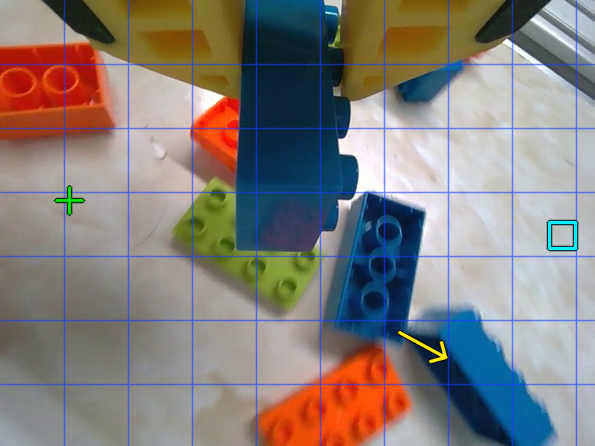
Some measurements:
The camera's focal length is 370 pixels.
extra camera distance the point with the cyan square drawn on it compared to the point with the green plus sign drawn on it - 6 cm
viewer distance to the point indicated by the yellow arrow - 16 cm
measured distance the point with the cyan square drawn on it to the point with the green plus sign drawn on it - 27 cm
